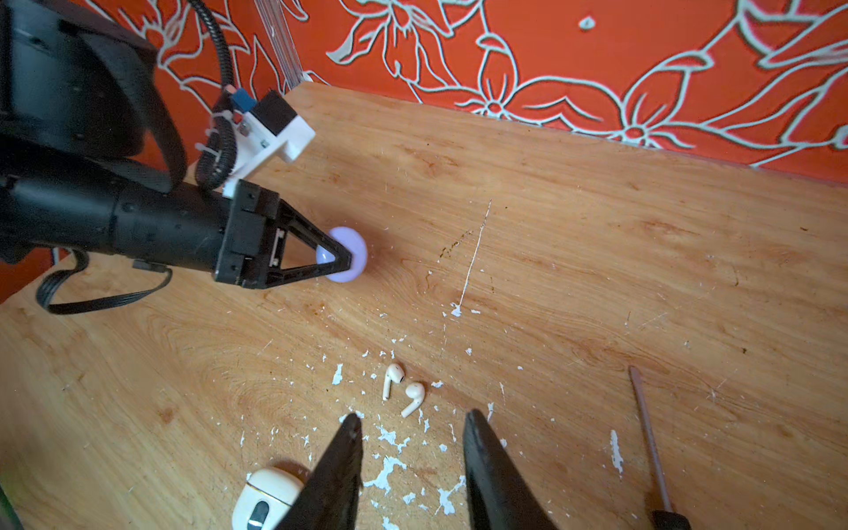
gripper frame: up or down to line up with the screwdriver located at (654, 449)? down
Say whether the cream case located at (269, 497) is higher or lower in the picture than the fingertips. Lower.
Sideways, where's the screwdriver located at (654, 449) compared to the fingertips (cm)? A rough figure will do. right by 20
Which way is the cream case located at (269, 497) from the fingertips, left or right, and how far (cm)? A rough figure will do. left by 11
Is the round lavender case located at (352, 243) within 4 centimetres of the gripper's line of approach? No.
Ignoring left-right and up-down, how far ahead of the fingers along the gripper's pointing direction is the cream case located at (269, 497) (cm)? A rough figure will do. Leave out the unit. 7
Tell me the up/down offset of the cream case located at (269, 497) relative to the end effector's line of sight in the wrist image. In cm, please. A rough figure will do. down by 18
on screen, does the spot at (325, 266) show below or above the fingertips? Above.
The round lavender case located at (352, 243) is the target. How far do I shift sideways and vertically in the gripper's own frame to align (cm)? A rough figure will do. left by 6, down by 3
